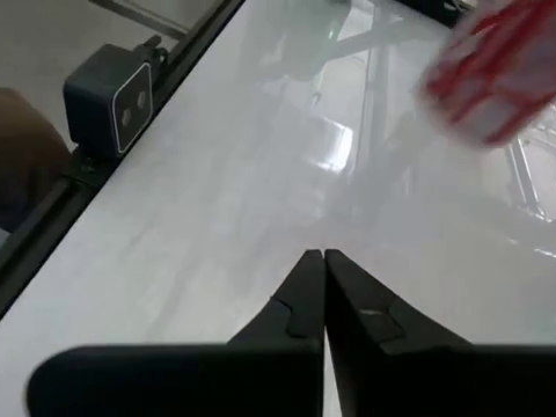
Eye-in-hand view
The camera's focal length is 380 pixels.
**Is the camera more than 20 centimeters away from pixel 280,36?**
yes

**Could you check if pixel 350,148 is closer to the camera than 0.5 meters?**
yes

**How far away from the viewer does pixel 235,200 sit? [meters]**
0.244 meters

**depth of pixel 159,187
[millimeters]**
233 millimeters

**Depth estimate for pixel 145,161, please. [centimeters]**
24.0 centimeters

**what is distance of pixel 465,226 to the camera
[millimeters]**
298 millimeters

